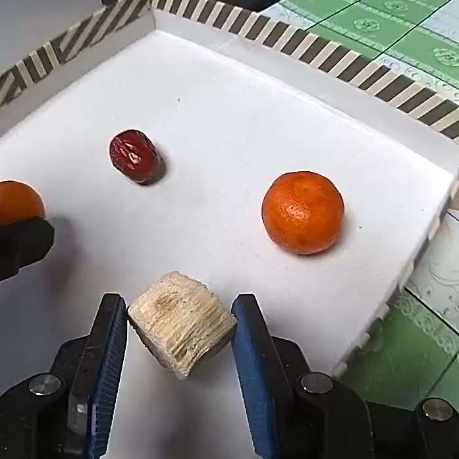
How far back from the lens is the small orange @ (8, 201), in metres?
Answer:
0.16 m
How far back from the lens is the beige chunk @ (180, 320), in metres?
Answer:
0.11 m
How far back from the lens is the red date @ (133, 154), in metres?
Answer:
0.19 m
how wide the red date @ (133, 154) is, in metres?
Answer:
0.02 m
Could you tell me how long the red date @ (133, 154) is in the real world, in metres?
Answer:
0.03 m
teleop here, will the beige chunk @ (180, 320) fit between the pads at 0.058 m open? Yes or no?
Answer:
yes
Kindly provide the distance between the beige chunk @ (180, 320) and the small orange @ (8, 201). Report lengths in metres.
Answer:
0.09 m
